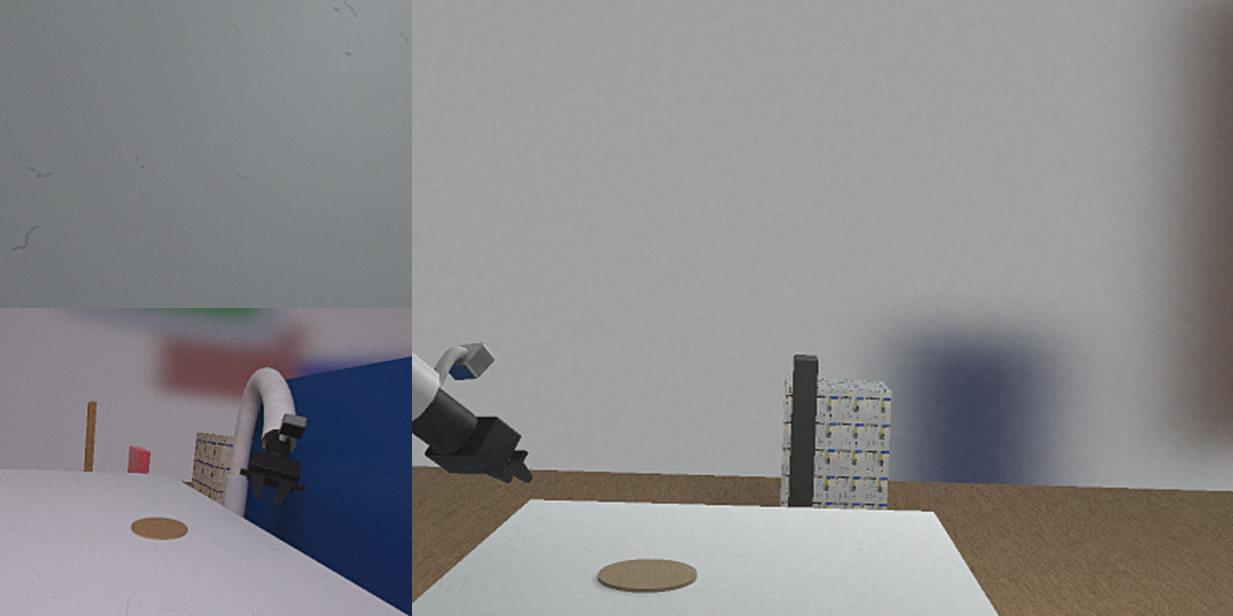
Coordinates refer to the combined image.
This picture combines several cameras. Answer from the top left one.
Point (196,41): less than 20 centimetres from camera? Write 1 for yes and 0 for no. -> 0
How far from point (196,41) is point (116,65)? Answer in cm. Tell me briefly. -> Around 3.1 centimetres.
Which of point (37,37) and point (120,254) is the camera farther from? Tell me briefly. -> point (37,37)
